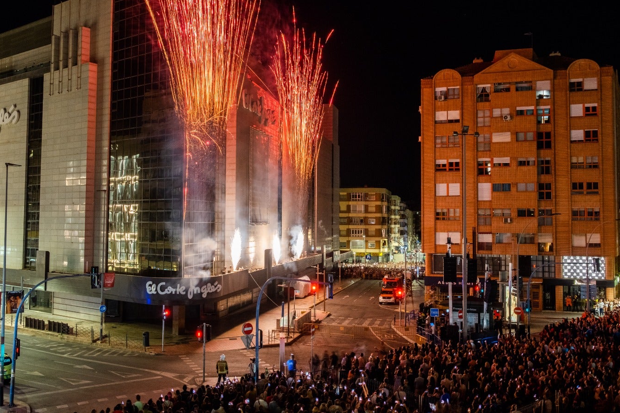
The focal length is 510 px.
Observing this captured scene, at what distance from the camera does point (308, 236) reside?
72.4 meters

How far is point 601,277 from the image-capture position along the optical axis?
54206mm

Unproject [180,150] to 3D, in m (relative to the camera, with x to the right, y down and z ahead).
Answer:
(-10.42, -4.48, 40.65)

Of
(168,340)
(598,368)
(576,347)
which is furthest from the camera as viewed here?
(168,340)

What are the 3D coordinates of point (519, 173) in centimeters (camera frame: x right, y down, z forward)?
(2304, -362, 5615)

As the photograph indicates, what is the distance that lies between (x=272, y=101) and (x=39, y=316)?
32049 millimetres

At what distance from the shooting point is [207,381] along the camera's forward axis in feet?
87.9

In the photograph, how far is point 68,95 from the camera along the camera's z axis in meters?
46.0

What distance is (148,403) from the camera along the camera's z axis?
16554 mm

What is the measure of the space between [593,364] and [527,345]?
13.1 feet

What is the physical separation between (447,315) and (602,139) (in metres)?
31.9

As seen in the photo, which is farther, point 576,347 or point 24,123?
point 24,123

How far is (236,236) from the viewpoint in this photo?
155 feet

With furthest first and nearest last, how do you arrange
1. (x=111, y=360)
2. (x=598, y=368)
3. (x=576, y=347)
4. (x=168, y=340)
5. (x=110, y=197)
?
(x=110, y=197) → (x=168, y=340) → (x=111, y=360) → (x=576, y=347) → (x=598, y=368)

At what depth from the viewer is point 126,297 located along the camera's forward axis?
41068 mm

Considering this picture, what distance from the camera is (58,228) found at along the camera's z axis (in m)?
46.3

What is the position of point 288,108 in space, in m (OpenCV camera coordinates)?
(-2.61, -11.91, 61.37)

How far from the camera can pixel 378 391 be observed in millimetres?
18938

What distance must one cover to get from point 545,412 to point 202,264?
3158 cm

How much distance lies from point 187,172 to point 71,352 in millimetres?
15534

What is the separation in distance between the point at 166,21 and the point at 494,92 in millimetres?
36251

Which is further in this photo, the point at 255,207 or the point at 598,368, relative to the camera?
the point at 255,207

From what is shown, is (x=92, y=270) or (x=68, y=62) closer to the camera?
(x=92, y=270)
